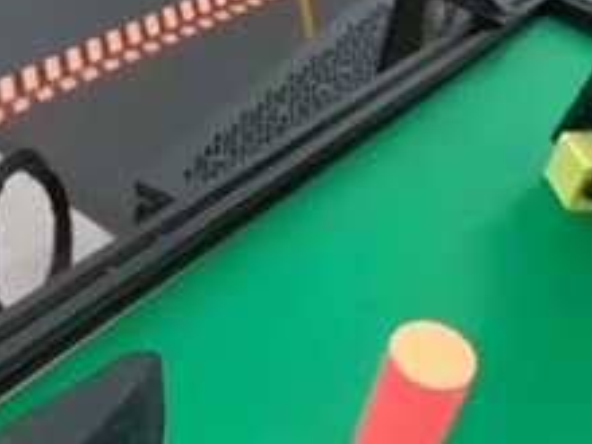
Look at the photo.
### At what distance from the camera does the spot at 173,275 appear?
Around 0.377 metres

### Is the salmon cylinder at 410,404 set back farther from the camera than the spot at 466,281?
No

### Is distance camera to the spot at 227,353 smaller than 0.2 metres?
No

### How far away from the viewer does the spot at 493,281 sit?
Around 0.409 metres

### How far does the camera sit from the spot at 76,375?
Around 0.330 metres

